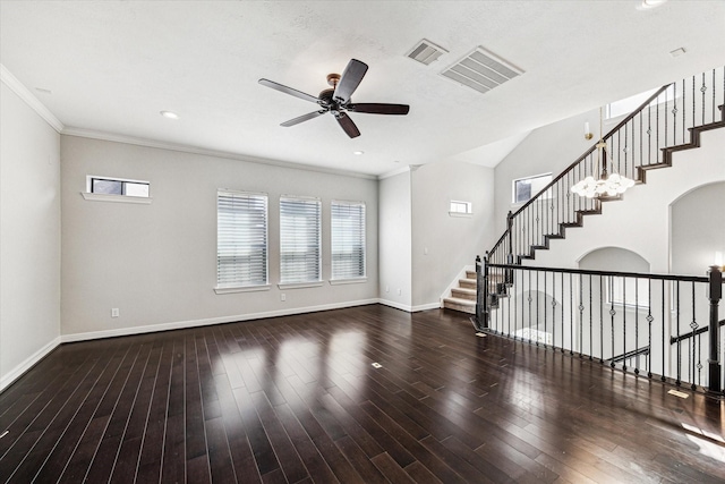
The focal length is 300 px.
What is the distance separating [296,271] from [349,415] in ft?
12.6

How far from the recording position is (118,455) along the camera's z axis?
1980mm

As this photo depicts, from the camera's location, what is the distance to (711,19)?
6.77ft

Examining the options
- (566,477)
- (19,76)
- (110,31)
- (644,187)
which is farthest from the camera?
(644,187)

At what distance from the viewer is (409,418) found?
2367 mm

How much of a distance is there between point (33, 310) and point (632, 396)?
631 cm

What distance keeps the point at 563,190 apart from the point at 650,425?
5.21 m

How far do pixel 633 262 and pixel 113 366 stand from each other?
8.74 metres

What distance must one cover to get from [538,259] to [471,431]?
4.81 meters

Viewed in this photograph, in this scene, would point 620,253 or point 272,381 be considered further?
point 620,253

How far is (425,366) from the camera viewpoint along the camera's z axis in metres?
3.39

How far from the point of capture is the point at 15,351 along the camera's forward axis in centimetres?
310

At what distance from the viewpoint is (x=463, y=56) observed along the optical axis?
248 centimetres

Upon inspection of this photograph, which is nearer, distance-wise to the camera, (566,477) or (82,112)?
(566,477)

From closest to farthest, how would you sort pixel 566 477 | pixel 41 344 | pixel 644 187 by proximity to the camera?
pixel 566 477 → pixel 41 344 → pixel 644 187

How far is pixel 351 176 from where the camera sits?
21.8 ft

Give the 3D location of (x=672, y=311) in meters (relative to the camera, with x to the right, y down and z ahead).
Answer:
(5.30, 1.18, 5.07)

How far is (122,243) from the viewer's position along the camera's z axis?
448cm

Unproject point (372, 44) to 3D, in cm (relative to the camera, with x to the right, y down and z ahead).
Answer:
(8, -157, 236)

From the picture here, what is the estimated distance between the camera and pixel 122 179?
4.51m

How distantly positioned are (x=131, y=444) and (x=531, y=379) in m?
3.48

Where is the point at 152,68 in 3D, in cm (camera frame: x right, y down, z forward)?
(-192, -159, 271)
